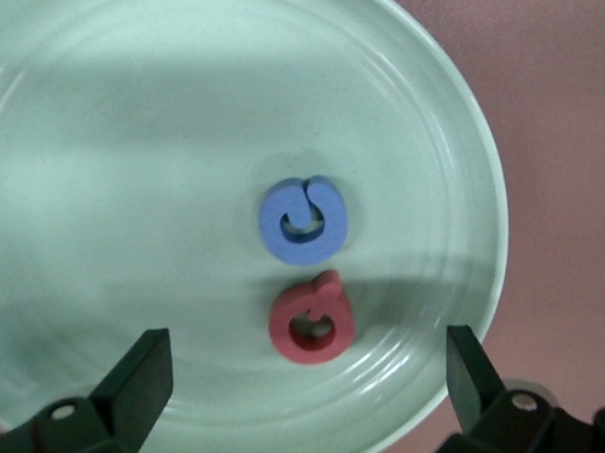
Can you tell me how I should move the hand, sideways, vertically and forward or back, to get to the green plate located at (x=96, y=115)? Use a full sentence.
In gripper coordinates, the offset from the fingertips to the green plate located at (x=96, y=115) is 72mm left, 77mm up and 3mm forward.
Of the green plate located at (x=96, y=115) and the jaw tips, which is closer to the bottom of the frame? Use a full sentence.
The jaw tips are closer to the bottom edge than the green plate located at (x=96, y=115).
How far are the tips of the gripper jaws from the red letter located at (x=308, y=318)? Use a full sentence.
The red letter located at (x=308, y=318) is located 15mm from the end effector's fingertips.
